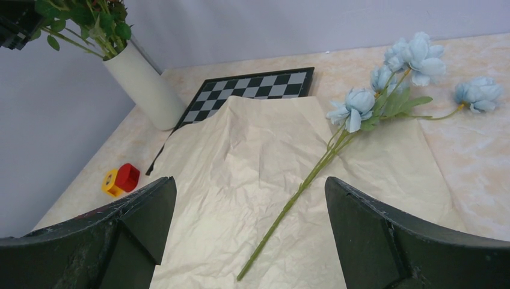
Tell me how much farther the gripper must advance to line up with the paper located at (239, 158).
0.203 m
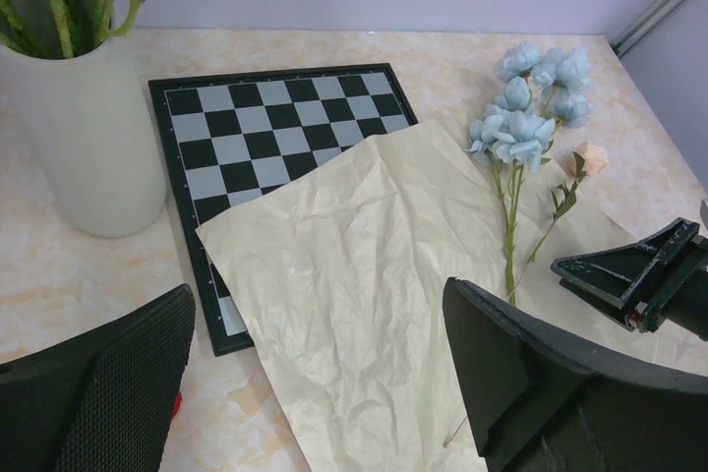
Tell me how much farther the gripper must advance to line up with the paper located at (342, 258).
0.179 m
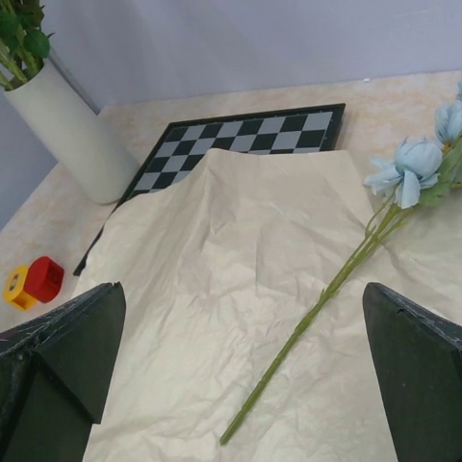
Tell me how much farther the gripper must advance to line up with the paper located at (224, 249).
0.204 m
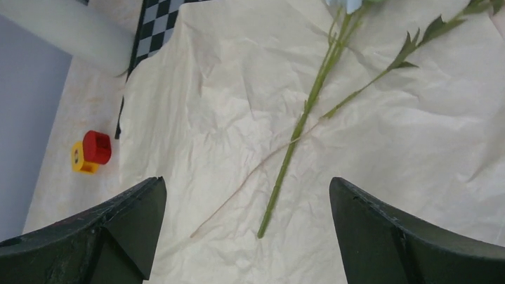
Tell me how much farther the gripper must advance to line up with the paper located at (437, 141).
0.104 m
